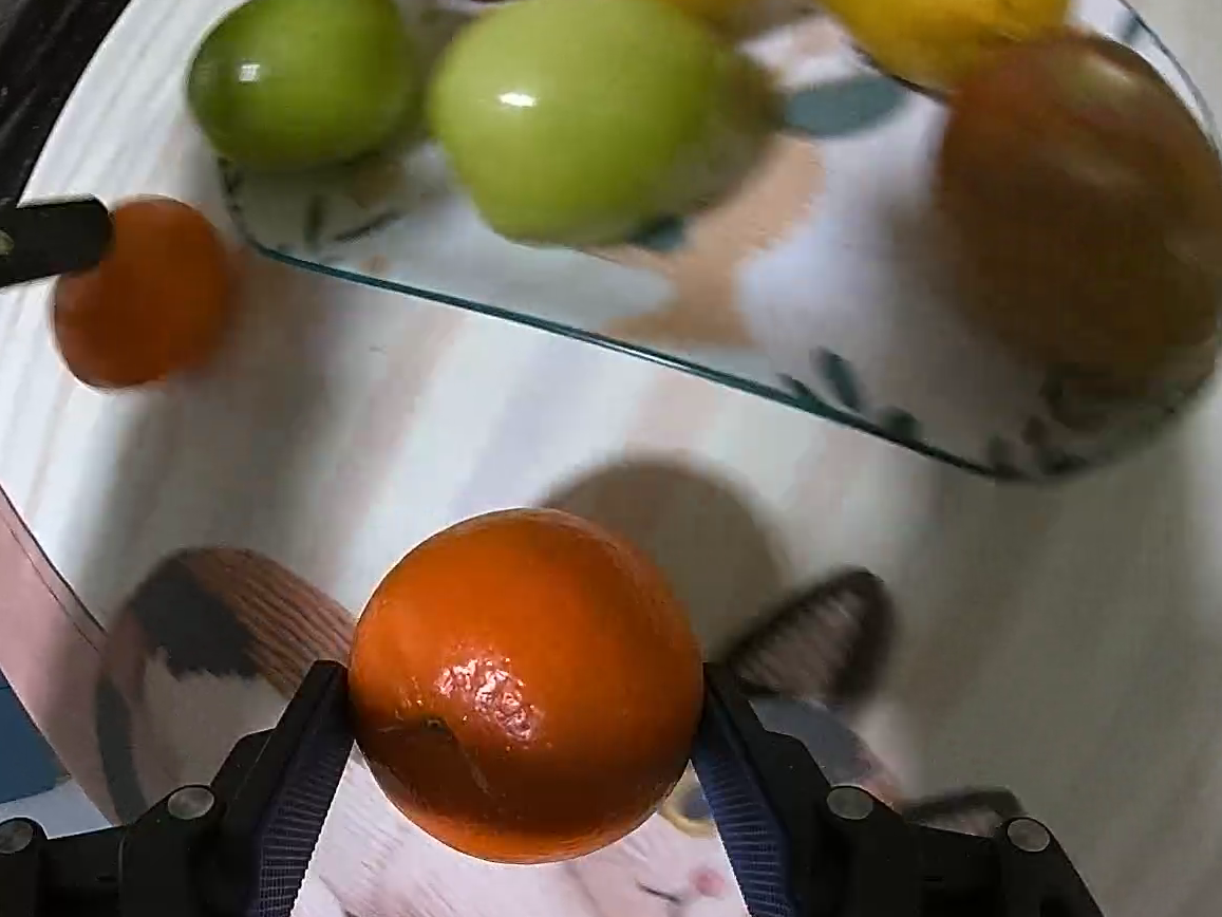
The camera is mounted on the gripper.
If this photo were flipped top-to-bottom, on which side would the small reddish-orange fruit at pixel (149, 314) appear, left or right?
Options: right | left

left

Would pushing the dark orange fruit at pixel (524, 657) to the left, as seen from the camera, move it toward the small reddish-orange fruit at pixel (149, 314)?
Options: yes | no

yes

